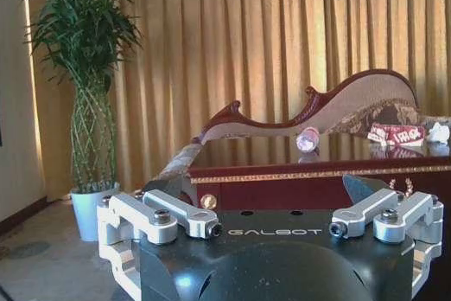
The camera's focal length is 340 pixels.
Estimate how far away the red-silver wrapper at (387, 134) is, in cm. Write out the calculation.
Real size ≈ 17.9 cm
Edges: (368, 133), (423, 136)
Size in pixels = √((423 - 368)² + (136 - 133)²) = 55 px
Distance from the camera = focal length × real size / size in pixels = 340 × 17.9 / 55 = 110.7 cm
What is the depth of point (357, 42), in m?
3.114
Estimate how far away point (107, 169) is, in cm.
251.5
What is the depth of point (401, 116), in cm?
227.3
